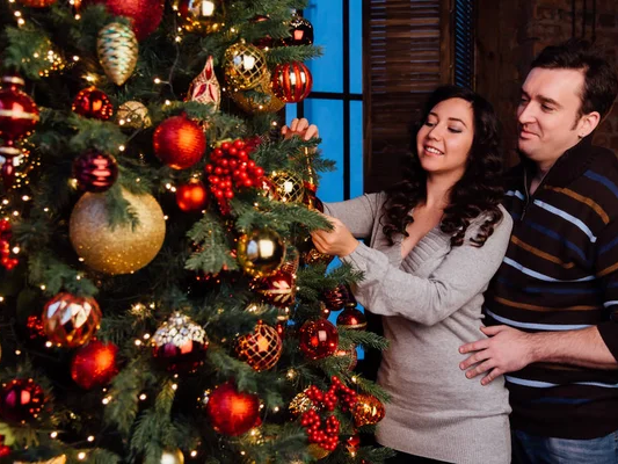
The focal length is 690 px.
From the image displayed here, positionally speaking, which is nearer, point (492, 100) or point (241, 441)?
point (241, 441)

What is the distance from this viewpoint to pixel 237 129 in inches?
47.7

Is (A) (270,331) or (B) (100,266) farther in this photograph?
(A) (270,331)

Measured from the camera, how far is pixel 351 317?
162 cm

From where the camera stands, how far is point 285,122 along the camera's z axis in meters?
2.83

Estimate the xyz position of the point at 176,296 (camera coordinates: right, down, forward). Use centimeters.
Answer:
(-20, 10, 104)

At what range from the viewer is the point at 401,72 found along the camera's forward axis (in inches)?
110

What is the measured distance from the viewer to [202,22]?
1109 millimetres

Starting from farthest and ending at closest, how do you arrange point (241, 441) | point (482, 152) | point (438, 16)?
point (438, 16)
point (482, 152)
point (241, 441)

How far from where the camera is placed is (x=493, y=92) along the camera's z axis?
3241mm

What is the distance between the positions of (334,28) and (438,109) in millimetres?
1391

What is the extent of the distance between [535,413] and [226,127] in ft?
3.49

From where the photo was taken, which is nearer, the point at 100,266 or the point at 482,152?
the point at 100,266

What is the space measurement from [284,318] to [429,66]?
1.84m

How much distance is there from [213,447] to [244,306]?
0.80 ft

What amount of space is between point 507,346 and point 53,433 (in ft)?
3.36

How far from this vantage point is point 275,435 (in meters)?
1.24

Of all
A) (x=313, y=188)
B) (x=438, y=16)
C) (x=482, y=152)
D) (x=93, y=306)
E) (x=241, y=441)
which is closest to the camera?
(x=93, y=306)

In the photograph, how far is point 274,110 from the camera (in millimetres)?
1428

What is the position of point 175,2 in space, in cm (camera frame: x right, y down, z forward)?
(-21, -37, 111)

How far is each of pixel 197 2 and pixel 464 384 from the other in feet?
3.36

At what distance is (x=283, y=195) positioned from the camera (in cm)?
132

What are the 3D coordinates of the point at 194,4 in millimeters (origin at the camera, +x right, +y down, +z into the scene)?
(-181, -360, 1090)
